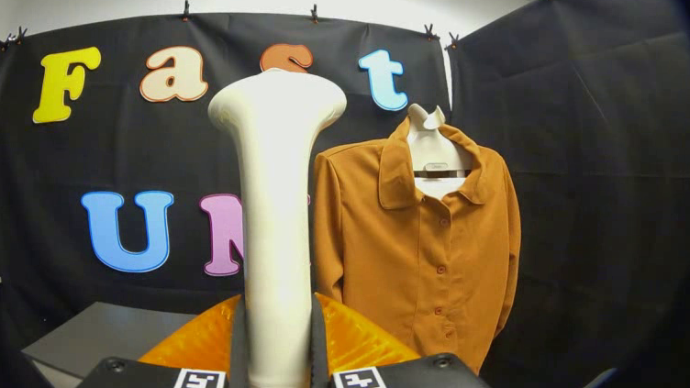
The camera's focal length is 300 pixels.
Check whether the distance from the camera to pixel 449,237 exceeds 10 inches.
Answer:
yes
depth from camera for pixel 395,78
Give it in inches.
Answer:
44.0 inches
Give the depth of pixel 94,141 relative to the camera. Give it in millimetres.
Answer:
678 millimetres
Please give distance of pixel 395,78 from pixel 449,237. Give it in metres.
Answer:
0.869 metres
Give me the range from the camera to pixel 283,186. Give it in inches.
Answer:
5.3 inches
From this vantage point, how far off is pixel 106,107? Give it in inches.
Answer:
27.1 inches
